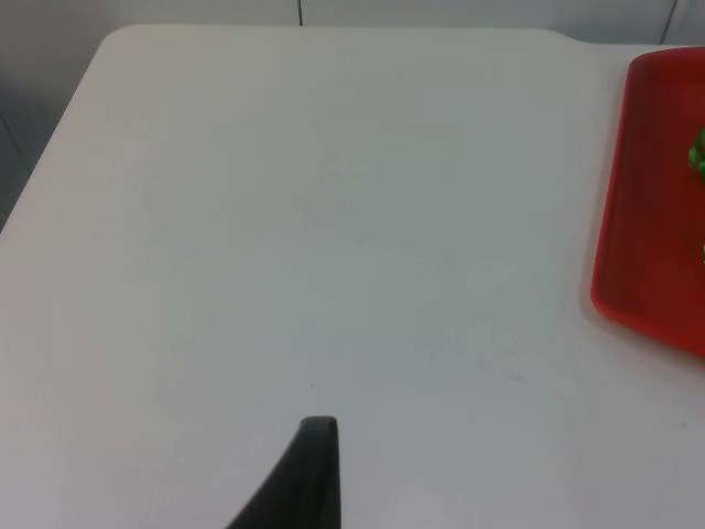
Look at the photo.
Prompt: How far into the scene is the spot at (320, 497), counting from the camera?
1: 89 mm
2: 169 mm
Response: 1

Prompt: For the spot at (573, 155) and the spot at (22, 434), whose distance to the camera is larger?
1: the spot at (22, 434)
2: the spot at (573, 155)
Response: 2

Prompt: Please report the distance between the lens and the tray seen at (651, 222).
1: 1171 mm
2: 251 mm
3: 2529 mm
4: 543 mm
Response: 4

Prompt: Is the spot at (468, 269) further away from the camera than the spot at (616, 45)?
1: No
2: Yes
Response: 1

